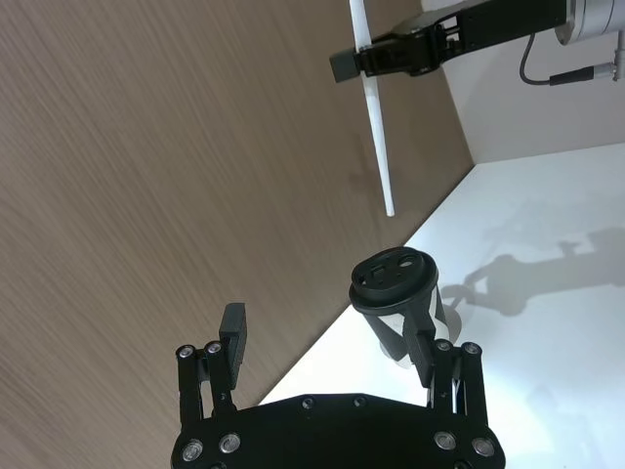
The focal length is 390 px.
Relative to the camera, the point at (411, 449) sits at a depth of 4.3 inches.
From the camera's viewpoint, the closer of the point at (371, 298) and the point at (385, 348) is the point at (371, 298).
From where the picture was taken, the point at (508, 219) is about 21.7 inches away.
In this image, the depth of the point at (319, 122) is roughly 20.3 inches.
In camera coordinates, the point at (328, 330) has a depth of 20.3 inches.
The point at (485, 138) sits 28.3 inches from the camera.
